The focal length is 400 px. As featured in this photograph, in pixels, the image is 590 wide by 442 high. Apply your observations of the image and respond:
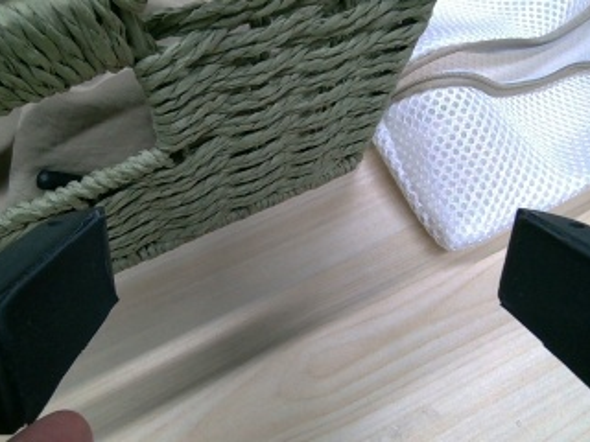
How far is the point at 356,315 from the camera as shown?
6.55 inches

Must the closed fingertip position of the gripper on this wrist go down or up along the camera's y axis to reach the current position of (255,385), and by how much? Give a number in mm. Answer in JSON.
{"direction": "down", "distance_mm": 61}

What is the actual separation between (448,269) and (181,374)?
0.120 m

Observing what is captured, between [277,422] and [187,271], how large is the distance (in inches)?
2.75

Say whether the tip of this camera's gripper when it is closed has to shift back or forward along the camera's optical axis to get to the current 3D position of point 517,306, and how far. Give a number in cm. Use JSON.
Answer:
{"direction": "back", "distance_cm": 2.1}

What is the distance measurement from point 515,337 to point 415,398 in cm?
5.0

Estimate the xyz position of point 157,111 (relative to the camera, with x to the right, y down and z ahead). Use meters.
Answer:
(-0.034, -0.027, 0.097)

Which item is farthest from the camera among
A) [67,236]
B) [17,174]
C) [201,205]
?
[201,205]

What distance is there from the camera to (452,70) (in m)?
0.193

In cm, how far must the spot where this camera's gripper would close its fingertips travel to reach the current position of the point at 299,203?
7.3

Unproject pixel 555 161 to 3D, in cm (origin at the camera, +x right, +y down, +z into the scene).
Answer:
(12.2, -2.8, 19.1)

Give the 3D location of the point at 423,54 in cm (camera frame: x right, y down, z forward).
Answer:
(6.2, -8.1, 19.7)

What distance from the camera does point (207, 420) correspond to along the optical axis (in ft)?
0.482

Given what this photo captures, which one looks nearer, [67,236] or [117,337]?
[67,236]

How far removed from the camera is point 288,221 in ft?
0.592

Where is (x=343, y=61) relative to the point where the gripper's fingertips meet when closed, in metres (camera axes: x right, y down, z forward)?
(0.009, -0.050, 0.009)

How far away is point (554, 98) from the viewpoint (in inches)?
8.14

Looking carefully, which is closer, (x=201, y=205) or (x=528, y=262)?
(x=528, y=262)

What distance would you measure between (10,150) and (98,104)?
3.8cm

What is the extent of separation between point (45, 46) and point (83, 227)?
0.034 metres

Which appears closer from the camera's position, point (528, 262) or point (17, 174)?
point (528, 262)

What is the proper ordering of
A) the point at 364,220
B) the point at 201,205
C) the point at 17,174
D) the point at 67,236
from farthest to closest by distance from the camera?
1. the point at 364,220
2. the point at 201,205
3. the point at 17,174
4. the point at 67,236

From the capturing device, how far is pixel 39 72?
7.4cm

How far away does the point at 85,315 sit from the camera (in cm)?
7.8

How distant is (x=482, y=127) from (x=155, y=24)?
15.3 centimetres

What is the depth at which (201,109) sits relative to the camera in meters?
0.105

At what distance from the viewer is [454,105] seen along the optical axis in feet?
0.605
